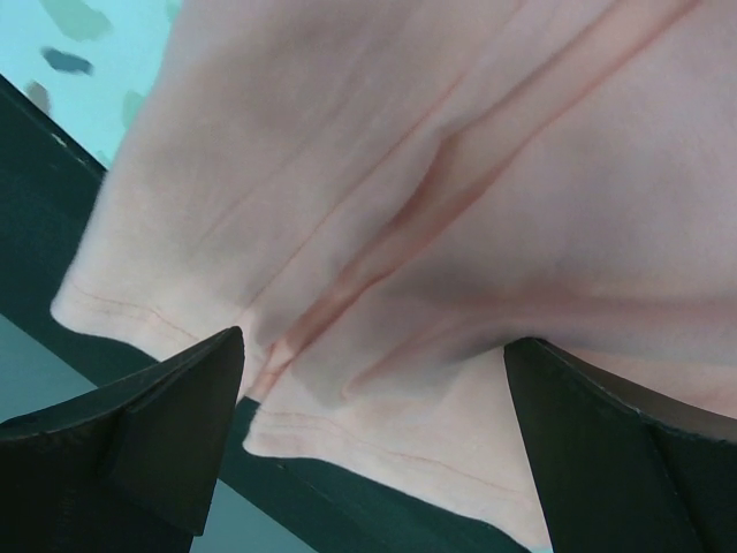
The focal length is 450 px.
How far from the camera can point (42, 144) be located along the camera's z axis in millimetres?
152

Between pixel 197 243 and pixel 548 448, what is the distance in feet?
0.396

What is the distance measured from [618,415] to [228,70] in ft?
0.401

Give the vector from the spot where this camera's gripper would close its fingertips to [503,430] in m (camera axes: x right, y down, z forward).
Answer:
(0.046, 0.034, 0.011)

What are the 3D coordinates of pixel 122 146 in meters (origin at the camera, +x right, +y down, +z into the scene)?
(-0.077, -0.041, 0.136)

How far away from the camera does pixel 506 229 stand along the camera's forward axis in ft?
0.408

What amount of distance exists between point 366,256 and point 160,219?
0.068 meters

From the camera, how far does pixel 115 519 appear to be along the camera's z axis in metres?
0.077

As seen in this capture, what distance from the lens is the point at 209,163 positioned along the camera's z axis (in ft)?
0.442

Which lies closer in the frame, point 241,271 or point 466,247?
point 466,247

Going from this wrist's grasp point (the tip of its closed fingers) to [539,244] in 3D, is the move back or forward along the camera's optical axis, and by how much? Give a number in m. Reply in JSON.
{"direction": "back", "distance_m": 0.025}

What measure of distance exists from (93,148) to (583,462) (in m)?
0.171

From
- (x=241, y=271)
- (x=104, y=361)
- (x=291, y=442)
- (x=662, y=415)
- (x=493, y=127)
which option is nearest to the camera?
(x=662, y=415)

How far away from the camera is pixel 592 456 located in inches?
3.55

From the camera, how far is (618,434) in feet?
0.263

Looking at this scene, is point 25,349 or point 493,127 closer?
point 493,127

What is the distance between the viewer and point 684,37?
97mm

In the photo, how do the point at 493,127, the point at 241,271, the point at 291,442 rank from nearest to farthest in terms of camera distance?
the point at 493,127
the point at 241,271
the point at 291,442

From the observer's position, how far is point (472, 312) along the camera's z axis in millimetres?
138

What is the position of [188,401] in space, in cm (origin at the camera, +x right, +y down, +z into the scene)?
(-4.4, 2.8, 10.5)

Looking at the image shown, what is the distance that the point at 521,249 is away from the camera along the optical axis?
4.95 inches

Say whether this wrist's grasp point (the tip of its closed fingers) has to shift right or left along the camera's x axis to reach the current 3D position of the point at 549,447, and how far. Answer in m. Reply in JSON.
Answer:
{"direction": "right", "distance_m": 0.044}

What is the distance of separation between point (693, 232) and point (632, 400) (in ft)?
0.191

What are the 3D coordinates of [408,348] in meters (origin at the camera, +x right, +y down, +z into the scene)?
(0.010, 0.021, 0.148)

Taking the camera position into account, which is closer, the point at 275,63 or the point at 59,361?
the point at 275,63

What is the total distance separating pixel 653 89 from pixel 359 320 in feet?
0.329

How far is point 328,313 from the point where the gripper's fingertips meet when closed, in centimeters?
1.7
